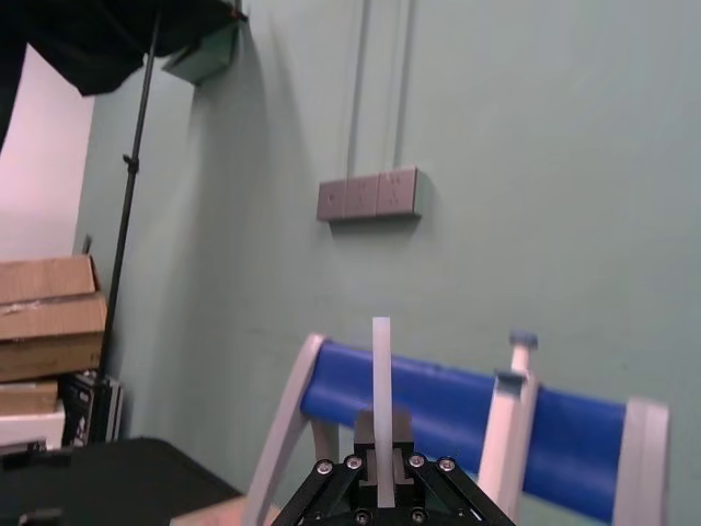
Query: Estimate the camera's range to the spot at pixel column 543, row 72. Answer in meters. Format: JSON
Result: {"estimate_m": 0.699}
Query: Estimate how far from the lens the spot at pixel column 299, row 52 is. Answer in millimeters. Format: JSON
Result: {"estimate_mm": 1156}
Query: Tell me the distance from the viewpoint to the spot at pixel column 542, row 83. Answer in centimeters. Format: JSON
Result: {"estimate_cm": 69.8}
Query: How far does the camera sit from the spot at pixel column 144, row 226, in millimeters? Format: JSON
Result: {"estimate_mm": 1716}
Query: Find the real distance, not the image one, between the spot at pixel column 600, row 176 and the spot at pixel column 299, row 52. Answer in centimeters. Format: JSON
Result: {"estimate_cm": 86.4}
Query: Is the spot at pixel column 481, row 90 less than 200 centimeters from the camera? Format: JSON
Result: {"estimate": true}
